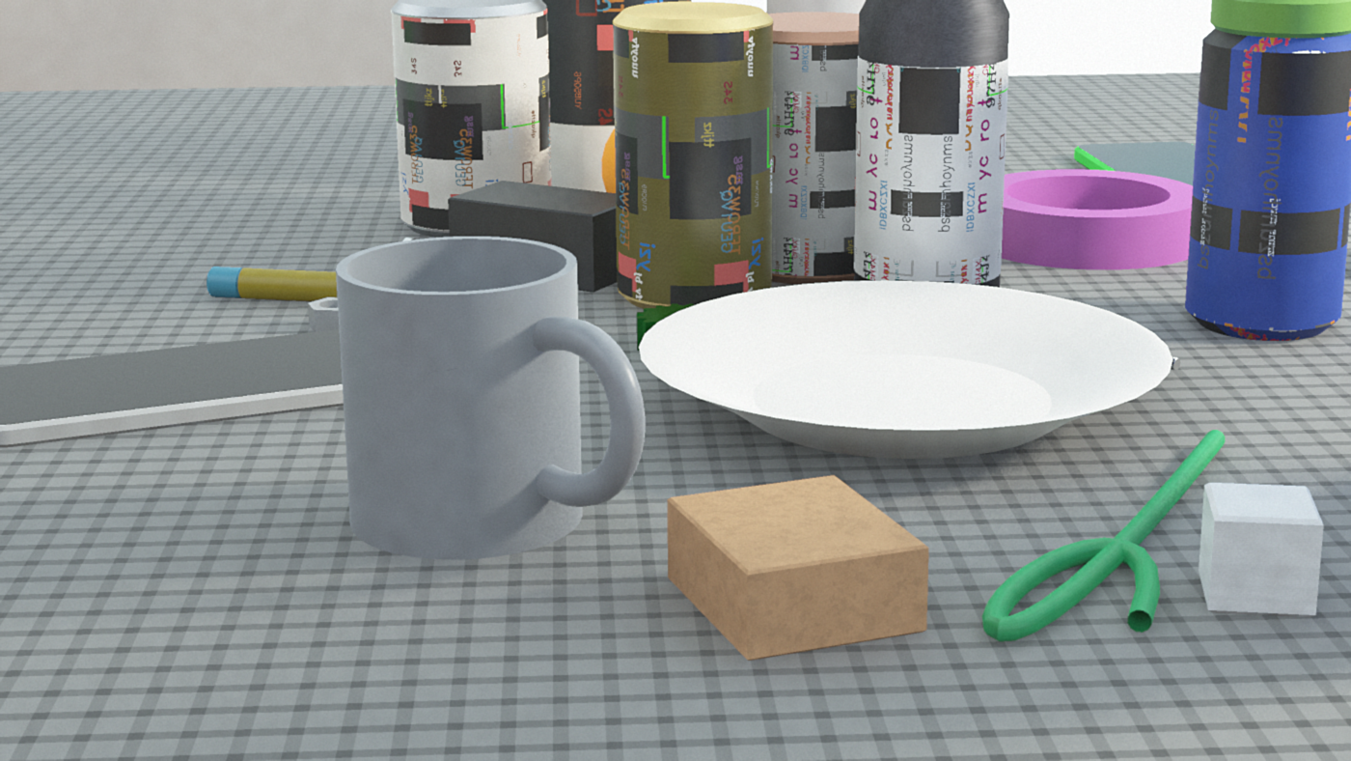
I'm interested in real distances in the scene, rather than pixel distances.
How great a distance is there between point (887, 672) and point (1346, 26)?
0.39m

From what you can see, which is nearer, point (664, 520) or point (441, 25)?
point (664, 520)

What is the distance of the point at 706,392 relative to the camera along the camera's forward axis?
740 mm

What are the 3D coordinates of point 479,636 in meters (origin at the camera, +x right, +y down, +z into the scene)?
(-0.053, 0.069, 0.578)

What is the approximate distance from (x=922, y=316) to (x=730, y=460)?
0.15 metres

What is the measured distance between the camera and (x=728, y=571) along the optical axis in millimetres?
567

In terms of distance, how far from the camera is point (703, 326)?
31.65 inches

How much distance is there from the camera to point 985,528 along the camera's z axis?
2.139 feet

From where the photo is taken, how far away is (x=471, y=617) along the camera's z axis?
59.0 centimetres

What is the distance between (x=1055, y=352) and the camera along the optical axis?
2.610 ft

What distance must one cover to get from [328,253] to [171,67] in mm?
3553

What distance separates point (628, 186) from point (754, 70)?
7.1cm

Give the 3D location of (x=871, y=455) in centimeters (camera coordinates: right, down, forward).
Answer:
(6.6, 2.5, 71.4)

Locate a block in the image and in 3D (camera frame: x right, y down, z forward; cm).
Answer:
(1260, 549), at (15.9, 4.6, 58.1)

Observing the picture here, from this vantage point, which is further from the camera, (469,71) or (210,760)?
(469,71)

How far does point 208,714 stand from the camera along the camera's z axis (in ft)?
1.75

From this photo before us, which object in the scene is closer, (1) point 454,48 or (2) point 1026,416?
(2) point 1026,416

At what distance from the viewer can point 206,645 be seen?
0.57m
